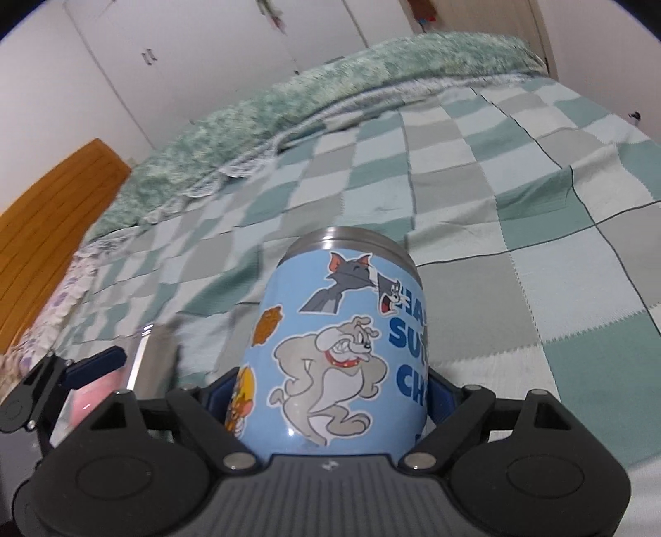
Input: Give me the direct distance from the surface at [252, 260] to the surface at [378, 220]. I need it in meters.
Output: 0.166m
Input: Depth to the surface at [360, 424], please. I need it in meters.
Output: 0.076m
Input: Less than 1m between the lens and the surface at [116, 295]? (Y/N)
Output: Y
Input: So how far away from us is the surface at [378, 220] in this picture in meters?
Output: 0.350m
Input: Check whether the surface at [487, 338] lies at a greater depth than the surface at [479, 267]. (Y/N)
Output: N
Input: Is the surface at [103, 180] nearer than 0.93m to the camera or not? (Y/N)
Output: N
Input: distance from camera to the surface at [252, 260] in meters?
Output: 0.386m
